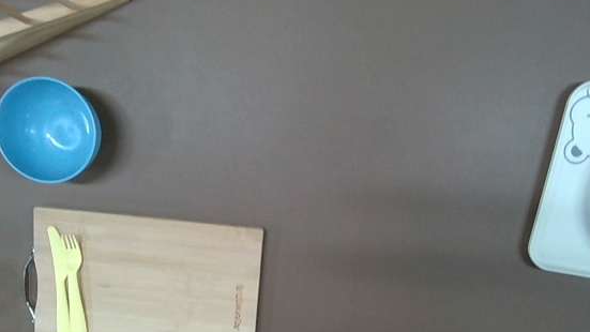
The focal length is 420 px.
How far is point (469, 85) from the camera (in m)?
0.563
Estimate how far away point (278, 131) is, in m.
0.578
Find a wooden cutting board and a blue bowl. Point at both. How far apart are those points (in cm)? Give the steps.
Wooden cutting board: at (162, 298), depth ≈ 60.5 cm
Blue bowl: at (46, 129), depth ≈ 56.8 cm
Offset in the image plane ≈ 28.3 cm
Depth offset = 60.5 − 56.8 = 3.7 cm
Distance = √(offset in the image plane² + depth offset²) = √(28.3² + 3.7²) = 28.5 cm
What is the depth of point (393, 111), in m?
0.571
